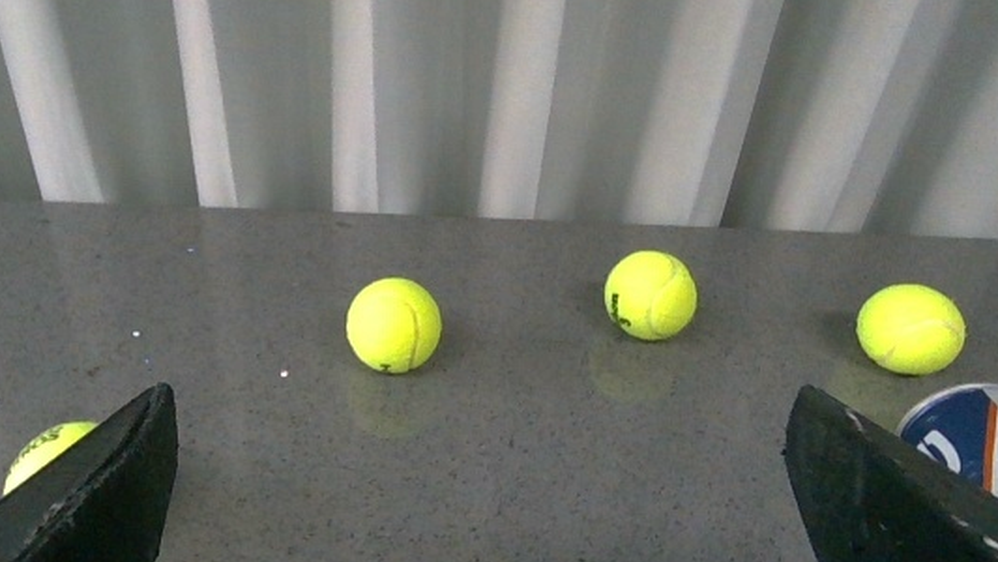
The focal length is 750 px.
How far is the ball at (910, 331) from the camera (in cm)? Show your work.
Actual size ≈ 6.6 cm
Opposite edges: (910, 283), (910, 373)
Size in pixels = 373 - 283 = 90 px
Distance = focal length · actual size / size in pixels = 750 · 6.6 / 90 = 55.0 cm
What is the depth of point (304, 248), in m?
0.687
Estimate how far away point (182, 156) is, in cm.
74.0
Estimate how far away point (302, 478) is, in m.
0.449
